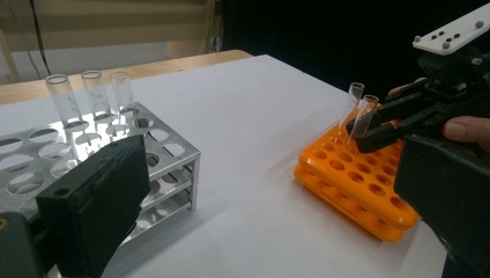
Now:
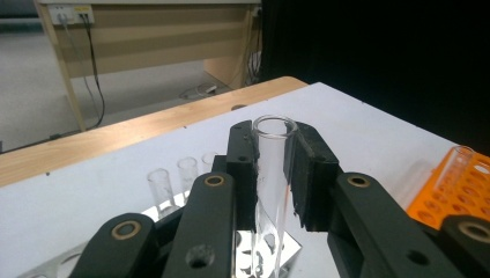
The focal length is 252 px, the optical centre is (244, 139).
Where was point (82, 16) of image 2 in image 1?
out of view
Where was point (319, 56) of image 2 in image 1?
[277, 41]
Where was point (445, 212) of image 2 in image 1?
[345, 143]
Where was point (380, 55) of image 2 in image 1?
[331, 40]
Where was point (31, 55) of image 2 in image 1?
out of view
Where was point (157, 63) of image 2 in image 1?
[113, 42]
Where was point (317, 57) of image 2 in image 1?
[275, 42]
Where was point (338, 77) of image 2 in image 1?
[294, 61]
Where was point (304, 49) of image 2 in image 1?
[263, 34]
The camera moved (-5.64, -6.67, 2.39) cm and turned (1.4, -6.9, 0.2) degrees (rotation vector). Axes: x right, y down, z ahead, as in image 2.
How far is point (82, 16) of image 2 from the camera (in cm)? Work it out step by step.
Match in image 1: out of view, so can't triangulate
Depth by eye ≈ 121.2 cm
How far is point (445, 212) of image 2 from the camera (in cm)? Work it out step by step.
Match in image 1: (345, 143)
Lens distortion: small
With the camera's turn undone = (345, 143) rotated by (-1.4, 6.9, -0.2) degrees = (382, 149)
Shift in x = 382 − 445 = -63 px
Pixels from centre = 382 − 244 = 138 px
Depth = (focal length × move right − pixels from centre × move ahead) ÷ shift = (252 × (-5.64) − 138 × 2.39) ÷ (-63) = (-1421.28 − 329.82) ÷ (-63) = -1751.1 ÷ (-63) = 27.8 cm
